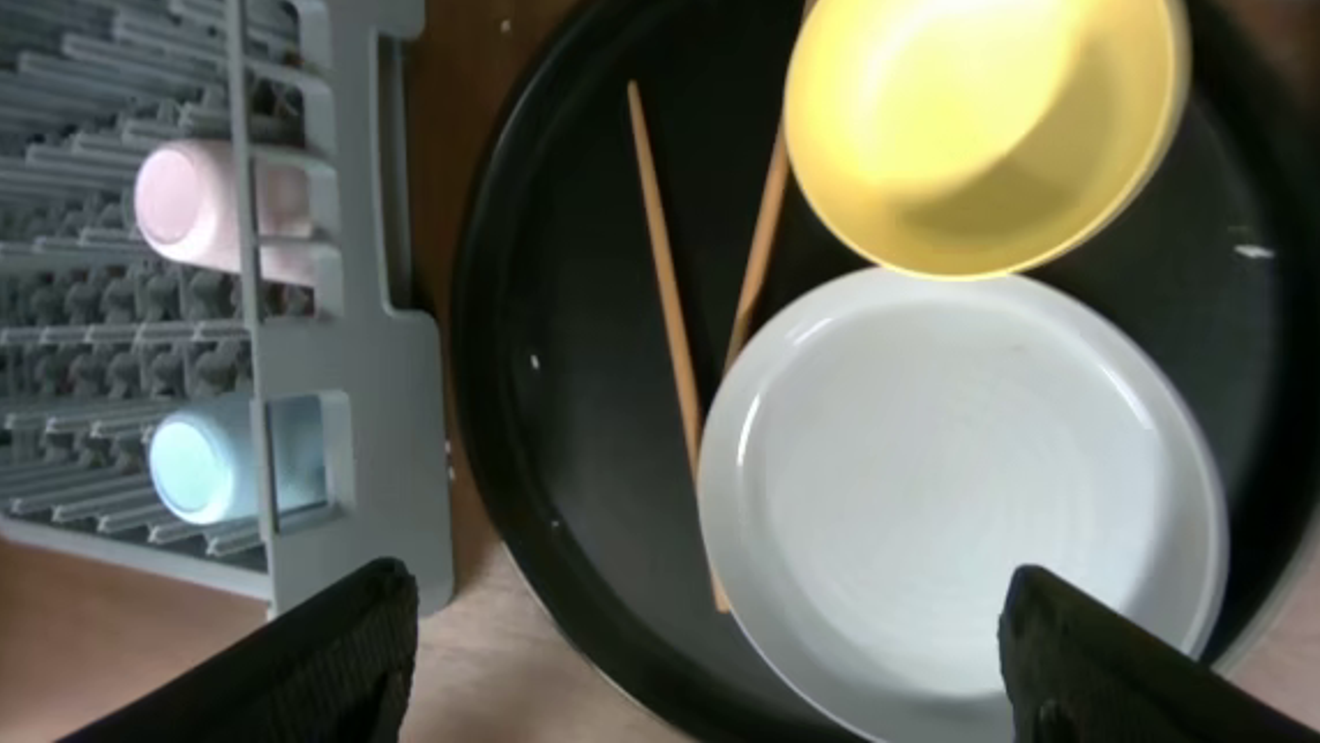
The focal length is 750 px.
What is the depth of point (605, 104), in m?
0.356
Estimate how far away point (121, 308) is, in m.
0.534
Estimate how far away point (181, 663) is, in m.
0.557
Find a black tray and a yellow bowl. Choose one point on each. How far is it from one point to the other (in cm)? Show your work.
Black tray: at (1226, 308), depth ≈ 24.5 cm
Yellow bowl: at (991, 70), depth ≈ 27.1 cm
Gap in the image plane ≈ 11.1 cm
Depth gap = 27.1 − 24.5 = 2.6 cm
Distance = √(gap in the image plane² + depth gap²) = √(11.1² + 2.6²) = 11.4 cm
